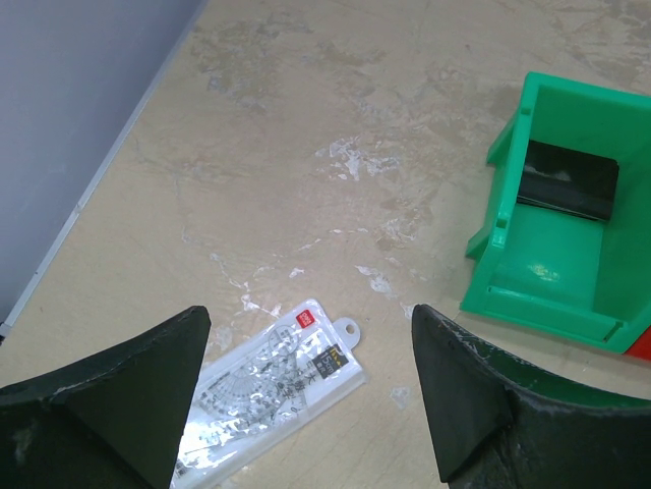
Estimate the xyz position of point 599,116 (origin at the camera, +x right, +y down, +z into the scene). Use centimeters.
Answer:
(21.0, -10.3, 30.6)

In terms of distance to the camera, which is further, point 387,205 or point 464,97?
point 464,97

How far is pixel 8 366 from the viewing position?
34.4 centimetres

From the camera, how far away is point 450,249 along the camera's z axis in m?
0.344

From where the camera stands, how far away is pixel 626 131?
30.9 centimetres

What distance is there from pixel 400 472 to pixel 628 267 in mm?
228

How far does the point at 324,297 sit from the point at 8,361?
0.286m

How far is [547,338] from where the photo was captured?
320 mm

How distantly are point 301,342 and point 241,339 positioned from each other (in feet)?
0.171

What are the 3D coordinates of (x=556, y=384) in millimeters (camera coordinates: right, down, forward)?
(44, 26, 76)

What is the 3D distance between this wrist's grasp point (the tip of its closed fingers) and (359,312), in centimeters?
19.3

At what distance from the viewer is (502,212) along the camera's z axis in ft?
0.872

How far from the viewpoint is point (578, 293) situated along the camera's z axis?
32.6 centimetres

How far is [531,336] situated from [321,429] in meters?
0.186

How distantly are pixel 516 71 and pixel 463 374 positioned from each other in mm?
385

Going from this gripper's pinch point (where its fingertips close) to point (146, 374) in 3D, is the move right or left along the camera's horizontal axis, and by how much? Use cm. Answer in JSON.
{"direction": "left", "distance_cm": 3.6}

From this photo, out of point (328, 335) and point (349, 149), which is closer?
point (328, 335)

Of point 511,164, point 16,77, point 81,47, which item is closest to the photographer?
point 511,164

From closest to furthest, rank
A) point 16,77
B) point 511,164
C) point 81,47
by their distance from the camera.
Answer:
point 511,164
point 16,77
point 81,47

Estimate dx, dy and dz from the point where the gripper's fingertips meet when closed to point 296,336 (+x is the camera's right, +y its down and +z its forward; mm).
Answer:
(-20, 49, 181)

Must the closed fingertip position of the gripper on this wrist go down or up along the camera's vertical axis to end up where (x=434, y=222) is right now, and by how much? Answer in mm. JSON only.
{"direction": "up", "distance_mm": 47}

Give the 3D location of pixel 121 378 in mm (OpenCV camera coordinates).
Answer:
(-45, 28, 84)

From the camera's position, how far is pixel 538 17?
399 millimetres

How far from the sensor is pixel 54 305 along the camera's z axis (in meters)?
0.356

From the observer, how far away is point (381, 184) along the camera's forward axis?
364mm

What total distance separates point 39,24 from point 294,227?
259 mm

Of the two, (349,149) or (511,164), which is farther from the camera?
(349,149)
